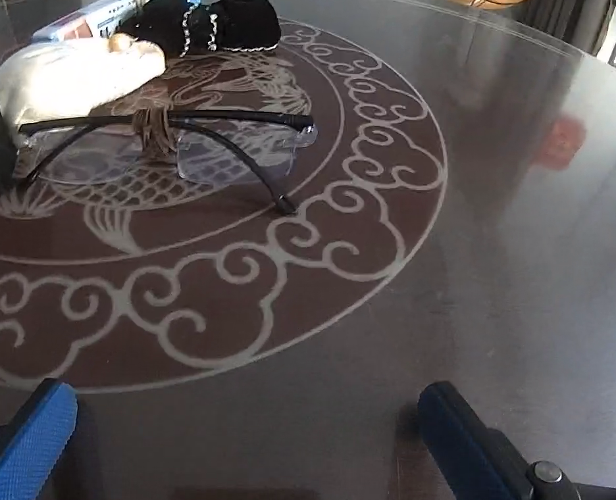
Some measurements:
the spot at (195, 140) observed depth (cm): 19
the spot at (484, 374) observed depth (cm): 13
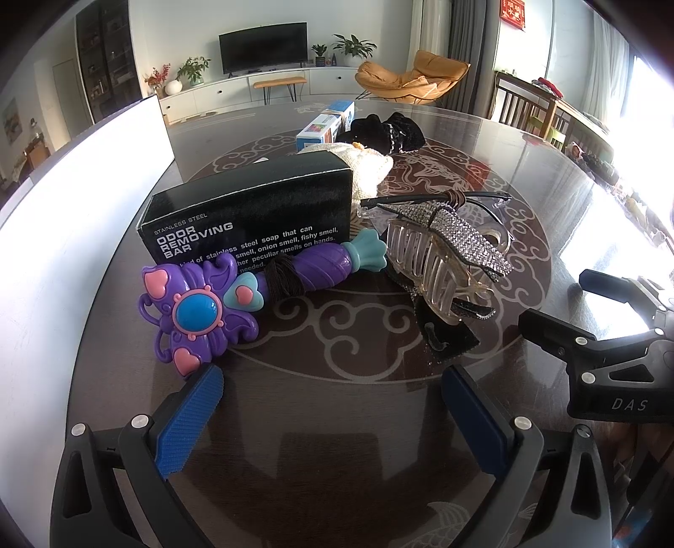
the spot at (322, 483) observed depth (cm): 9
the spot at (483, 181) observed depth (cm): 24
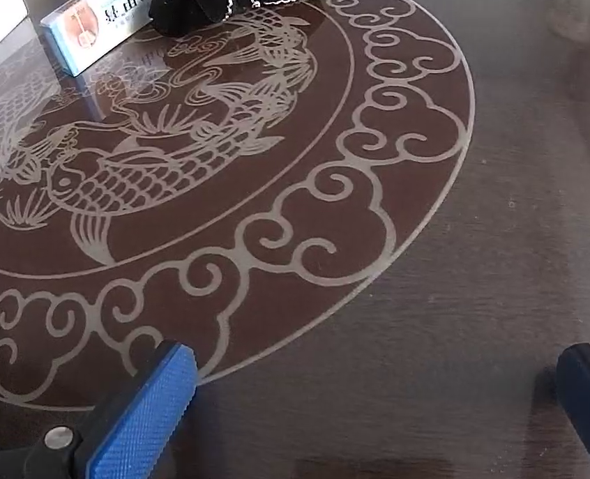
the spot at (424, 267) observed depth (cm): 13
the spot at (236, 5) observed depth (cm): 23
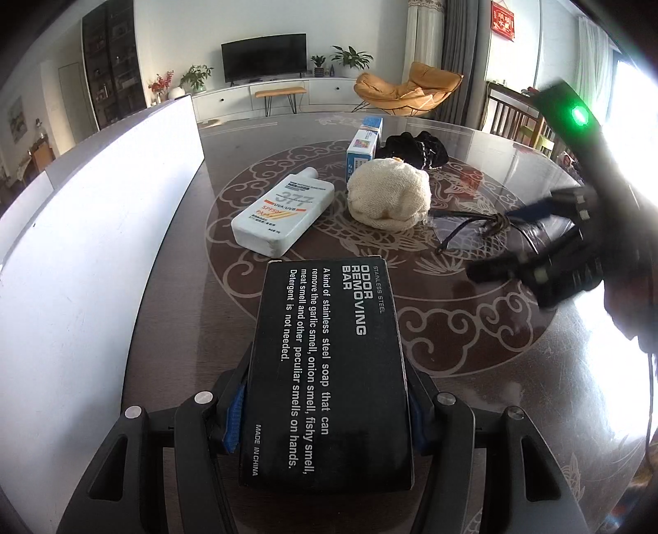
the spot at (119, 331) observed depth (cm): 12
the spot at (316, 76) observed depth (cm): 212
